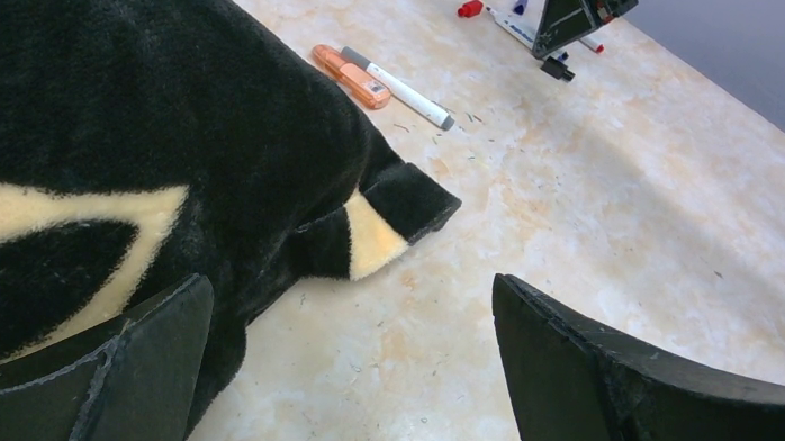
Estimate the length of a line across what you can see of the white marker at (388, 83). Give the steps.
Actual size: about 12.0 cm
Endpoints: (341, 51), (451, 125)
Size in pixels = sqrt((451 - 341)^2 + (125 - 51)^2) = 133 px
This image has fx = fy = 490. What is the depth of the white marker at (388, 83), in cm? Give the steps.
Distance = focal length * actual size / size in pixels = 490 * 12.0 / 133 = 44.2 cm
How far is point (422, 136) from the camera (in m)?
0.407
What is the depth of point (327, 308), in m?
0.296
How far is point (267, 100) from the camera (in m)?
0.192
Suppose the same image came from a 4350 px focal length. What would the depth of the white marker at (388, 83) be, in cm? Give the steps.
Distance = focal length * actual size / size in pixels = 4350 * 12.0 / 133 = 392.5 cm
